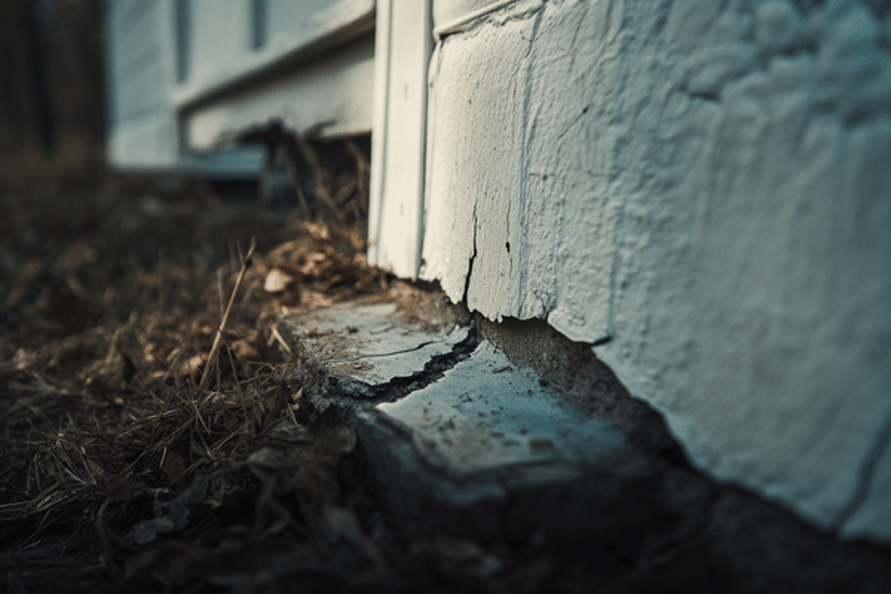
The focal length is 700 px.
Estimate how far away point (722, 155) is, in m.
0.415
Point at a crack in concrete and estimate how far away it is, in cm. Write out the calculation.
Position in the image: (383, 391)
Endpoints: (311, 406), (475, 348)
Span in the image = √((475 − 311)² + (406 − 348)²) = 174 px
Actual span ≈ 14.7 cm
Distance = focal length × actual span ÷ span in the image = 700 × 14.7 ÷ 174 = 59.1 cm
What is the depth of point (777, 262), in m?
0.396
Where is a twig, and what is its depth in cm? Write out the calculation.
Position in the image: (226, 318)
Endpoints: (201, 389), (254, 238)
Span in the image = √((254 − 201)² + (389 − 238)²) = 160 px
Actual span ≈ 15.9 cm
Distance = focal length × actual span ÷ span in the image = 700 × 15.9 ÷ 160 = 69.6 cm
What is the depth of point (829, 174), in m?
0.380
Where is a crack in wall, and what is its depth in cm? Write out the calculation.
Position in the image: (471, 262)
Endpoints: (467, 306), (477, 202)
Span in the image = √((477 − 467)² + (306 − 202)²) = 104 px
Actual span ≈ 9.7 cm
Distance = focal length × actual span ÷ span in the image = 700 × 9.7 ÷ 104 = 65.3 cm
